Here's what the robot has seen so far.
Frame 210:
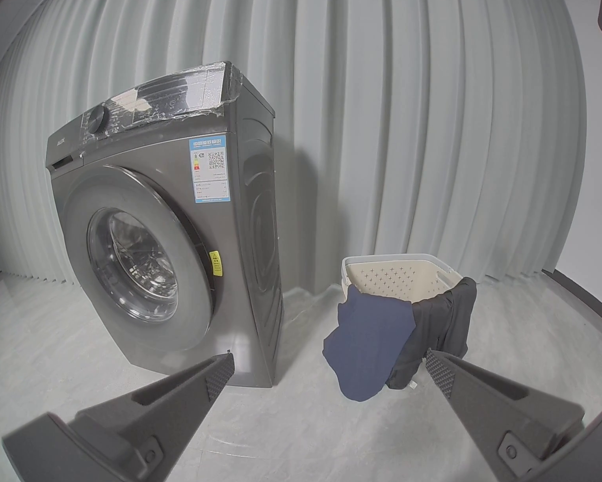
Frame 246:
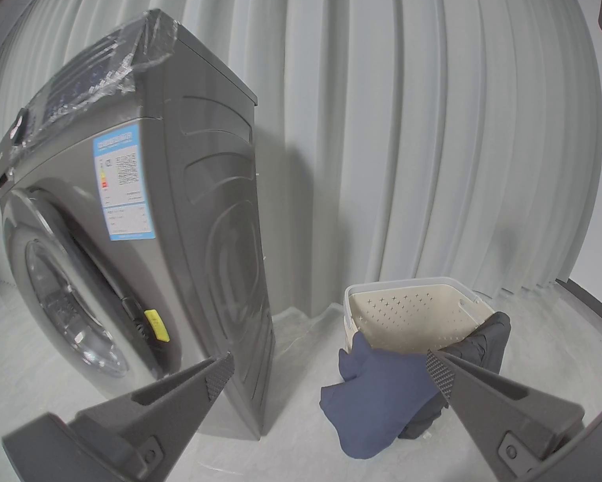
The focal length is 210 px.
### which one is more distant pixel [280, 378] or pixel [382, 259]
It would be pixel [382, 259].

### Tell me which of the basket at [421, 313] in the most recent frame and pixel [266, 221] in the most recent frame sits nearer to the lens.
the basket at [421, 313] in the most recent frame

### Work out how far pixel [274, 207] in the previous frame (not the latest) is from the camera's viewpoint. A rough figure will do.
Roughly 702 mm from the viewpoint.

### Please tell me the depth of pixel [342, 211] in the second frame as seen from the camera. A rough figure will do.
About 781 mm from the camera.

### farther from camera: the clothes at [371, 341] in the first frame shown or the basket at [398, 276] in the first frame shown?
My answer is the basket.

